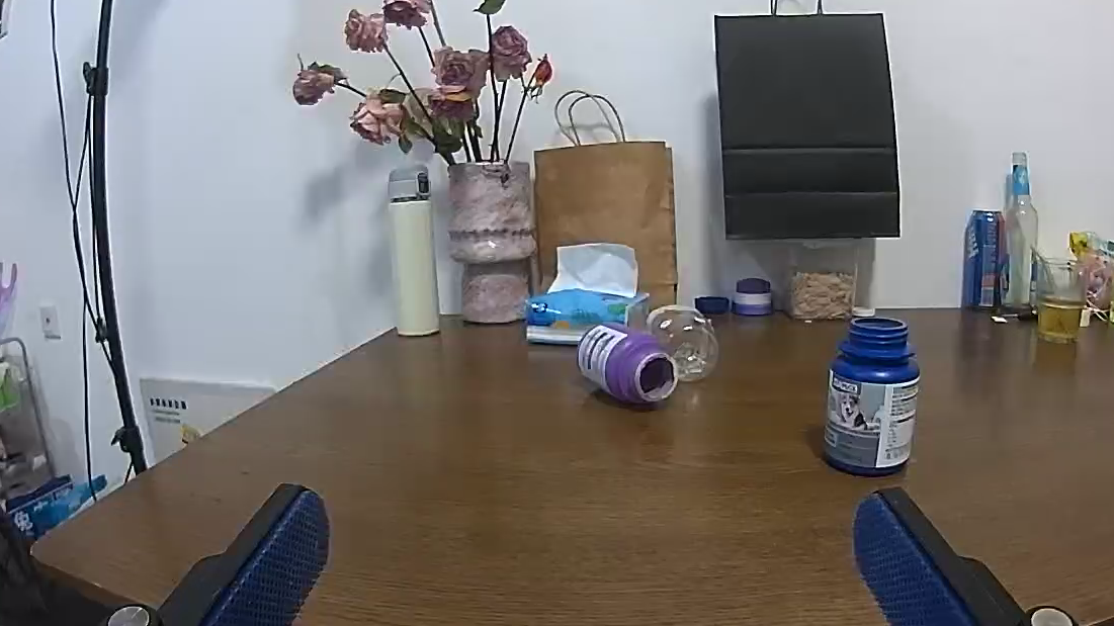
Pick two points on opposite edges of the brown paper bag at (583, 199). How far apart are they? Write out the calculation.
Real span ≈ 20.4 cm
Opposite edges: (535, 201), (672, 196)
Span in the image = sqrt((672 - 535)^2 + (201 - 196)^2) = 137 px
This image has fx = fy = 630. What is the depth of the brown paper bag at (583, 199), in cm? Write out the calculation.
Depth = focal length * real span / span in the image = 630 * 20.4 / 137 = 93.8 cm
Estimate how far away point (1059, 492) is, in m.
0.306
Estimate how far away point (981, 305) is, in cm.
86.5
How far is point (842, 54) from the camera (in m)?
0.753
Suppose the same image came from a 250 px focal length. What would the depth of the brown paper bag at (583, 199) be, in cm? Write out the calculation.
Depth = focal length * real span / span in the image = 250 * 20.4 / 137 = 37.2 cm
